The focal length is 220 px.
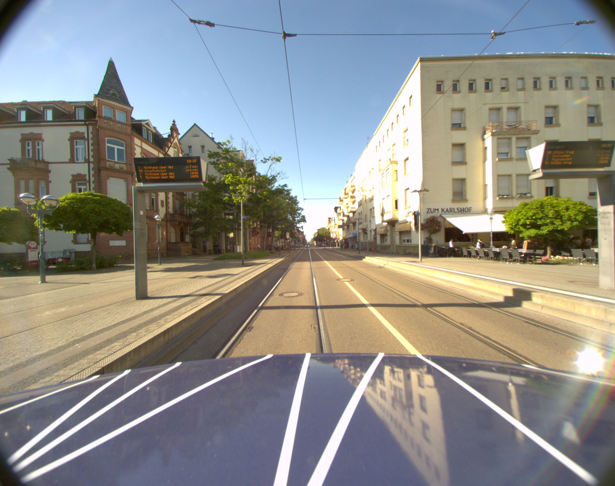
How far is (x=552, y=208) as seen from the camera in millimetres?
13308

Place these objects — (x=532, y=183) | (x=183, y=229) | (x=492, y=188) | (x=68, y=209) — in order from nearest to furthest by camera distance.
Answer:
(x=532, y=183) → (x=68, y=209) → (x=492, y=188) → (x=183, y=229)

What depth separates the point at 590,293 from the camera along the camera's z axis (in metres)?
5.40

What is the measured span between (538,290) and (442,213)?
1648 cm

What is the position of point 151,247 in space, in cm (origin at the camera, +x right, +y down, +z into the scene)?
(-1828, 29, 2510)

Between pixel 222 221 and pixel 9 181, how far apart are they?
1953 centimetres

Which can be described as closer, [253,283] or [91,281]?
[253,283]

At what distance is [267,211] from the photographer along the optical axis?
96.5 ft

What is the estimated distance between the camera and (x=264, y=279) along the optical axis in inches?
383

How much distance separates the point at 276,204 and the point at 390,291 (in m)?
24.2

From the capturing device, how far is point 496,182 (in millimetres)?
19290

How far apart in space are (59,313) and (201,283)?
3.54m

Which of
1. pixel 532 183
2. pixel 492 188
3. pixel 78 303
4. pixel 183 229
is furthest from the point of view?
pixel 183 229

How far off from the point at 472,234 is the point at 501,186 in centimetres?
474

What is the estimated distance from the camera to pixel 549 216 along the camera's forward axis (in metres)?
13.2

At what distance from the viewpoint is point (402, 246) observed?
25036 mm

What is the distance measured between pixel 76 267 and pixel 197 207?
16.3 metres

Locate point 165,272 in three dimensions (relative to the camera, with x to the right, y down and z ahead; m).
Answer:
(-8.59, 1.65, 12.98)

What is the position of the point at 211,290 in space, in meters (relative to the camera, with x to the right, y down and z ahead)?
(-3.05, 1.41, 6.79)

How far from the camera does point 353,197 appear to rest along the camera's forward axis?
2086 inches

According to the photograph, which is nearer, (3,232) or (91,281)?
(91,281)

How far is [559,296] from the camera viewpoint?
5.12 meters

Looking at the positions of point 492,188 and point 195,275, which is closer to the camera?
point 195,275
